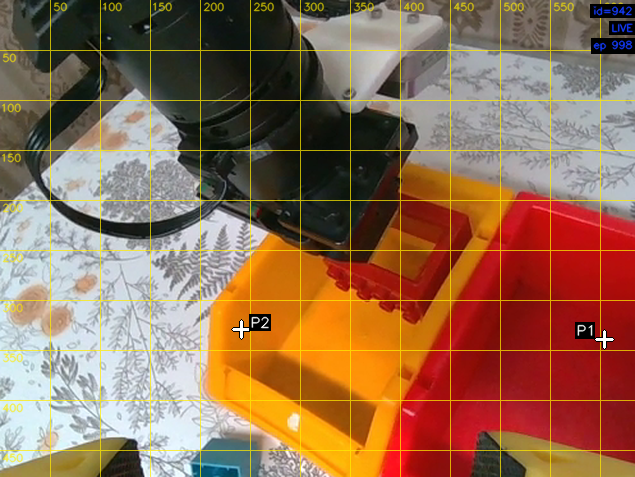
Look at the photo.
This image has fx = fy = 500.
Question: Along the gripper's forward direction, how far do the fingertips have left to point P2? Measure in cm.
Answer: 18.9

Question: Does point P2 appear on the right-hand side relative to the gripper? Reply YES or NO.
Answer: NO

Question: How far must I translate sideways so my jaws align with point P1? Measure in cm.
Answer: right: 18.0

